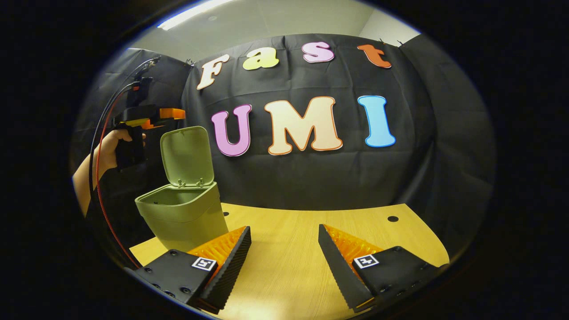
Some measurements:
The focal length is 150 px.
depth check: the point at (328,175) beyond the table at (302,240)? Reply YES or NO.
YES.
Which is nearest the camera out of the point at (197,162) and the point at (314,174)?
point at (197,162)
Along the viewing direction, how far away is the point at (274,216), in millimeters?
619
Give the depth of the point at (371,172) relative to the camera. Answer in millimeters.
575
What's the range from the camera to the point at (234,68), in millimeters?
663
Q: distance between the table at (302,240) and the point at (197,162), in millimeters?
468
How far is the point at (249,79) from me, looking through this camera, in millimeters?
664
